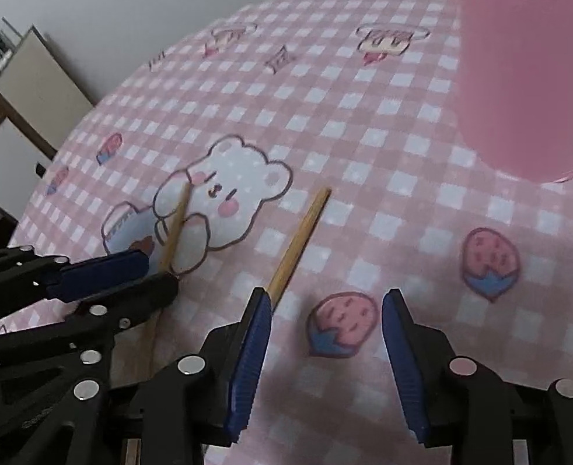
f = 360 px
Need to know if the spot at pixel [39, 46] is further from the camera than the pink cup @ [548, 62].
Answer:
yep
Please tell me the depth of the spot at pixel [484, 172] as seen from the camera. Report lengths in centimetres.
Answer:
around 15.0 centimetres
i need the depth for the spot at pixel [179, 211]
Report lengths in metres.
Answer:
around 0.201 metres
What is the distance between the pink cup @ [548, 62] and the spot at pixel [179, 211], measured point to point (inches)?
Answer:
around 7.6 inches
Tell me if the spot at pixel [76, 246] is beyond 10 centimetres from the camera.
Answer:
yep
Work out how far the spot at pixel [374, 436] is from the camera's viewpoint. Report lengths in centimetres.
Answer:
around 11.6 centimetres
